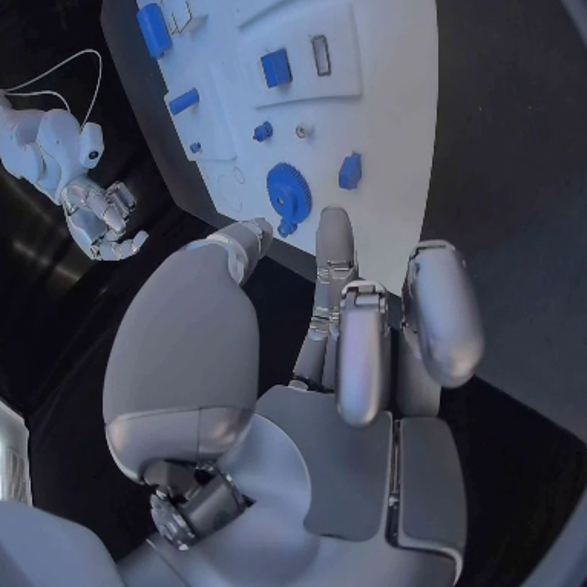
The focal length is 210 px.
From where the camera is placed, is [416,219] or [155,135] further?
[155,135]

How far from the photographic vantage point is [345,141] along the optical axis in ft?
0.503

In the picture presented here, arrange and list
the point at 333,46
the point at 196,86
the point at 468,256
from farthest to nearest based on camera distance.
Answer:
the point at 196,86, the point at 468,256, the point at 333,46

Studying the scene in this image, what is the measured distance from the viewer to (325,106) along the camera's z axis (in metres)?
0.142

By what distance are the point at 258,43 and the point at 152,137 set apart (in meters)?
0.477

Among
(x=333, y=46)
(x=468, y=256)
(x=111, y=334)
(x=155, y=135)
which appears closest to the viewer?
(x=333, y=46)

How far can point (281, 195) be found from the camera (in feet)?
0.727

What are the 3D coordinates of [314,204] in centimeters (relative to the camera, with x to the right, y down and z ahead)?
(2.5, -8.0, 22.6)

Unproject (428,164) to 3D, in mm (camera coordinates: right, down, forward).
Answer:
(100, -72, 123)

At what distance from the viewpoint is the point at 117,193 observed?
0.246 m

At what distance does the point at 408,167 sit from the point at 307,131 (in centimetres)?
8.7

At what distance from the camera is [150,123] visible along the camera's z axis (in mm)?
370

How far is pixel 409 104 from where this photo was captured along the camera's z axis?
103mm

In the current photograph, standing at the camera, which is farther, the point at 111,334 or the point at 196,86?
the point at 111,334

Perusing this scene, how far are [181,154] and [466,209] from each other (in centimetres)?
48.1

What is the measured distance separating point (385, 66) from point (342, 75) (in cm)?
3.1

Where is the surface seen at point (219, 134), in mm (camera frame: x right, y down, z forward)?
(-95, -166, 230)

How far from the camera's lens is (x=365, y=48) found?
9.3cm

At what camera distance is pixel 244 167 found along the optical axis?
263 mm

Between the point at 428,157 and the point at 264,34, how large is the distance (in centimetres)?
15.1

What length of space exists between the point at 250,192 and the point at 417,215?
228mm

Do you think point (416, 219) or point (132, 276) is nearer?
point (416, 219)

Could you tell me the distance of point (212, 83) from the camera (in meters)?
0.183
